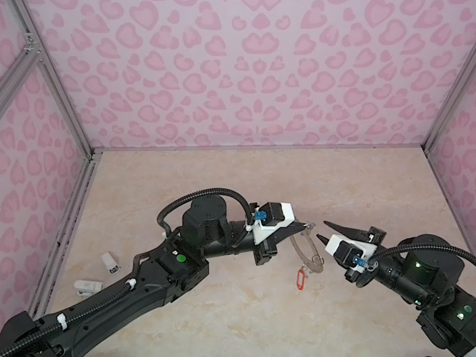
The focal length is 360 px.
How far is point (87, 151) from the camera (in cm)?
124.3
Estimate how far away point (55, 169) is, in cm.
108.1
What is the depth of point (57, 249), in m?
1.040
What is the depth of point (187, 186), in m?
1.132
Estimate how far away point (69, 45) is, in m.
0.974
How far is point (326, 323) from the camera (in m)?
0.860
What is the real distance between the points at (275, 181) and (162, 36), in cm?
54.3
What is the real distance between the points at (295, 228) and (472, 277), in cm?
61.2
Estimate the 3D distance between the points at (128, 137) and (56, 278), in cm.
50.4
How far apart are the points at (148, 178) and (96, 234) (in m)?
0.241
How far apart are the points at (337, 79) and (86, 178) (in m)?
0.866
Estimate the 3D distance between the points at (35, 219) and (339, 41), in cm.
97.4
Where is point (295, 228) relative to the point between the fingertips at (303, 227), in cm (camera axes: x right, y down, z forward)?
-1.8, 0.0, -2.1
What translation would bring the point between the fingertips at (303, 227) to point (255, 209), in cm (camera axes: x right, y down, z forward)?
-9.1, -3.5, -2.5
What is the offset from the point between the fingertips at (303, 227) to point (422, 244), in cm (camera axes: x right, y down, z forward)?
15.0, 0.7, -14.0
